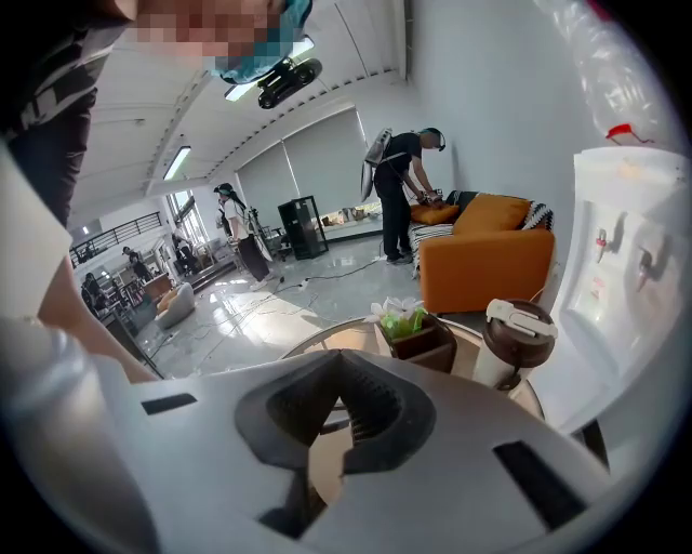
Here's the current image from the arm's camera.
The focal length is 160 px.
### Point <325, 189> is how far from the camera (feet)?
10.4 feet

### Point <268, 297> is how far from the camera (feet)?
6.2 feet

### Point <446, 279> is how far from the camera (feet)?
2.3 feet

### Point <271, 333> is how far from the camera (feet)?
4.1 feet

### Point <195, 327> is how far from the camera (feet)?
5.4 feet

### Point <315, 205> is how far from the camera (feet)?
8.8 feet

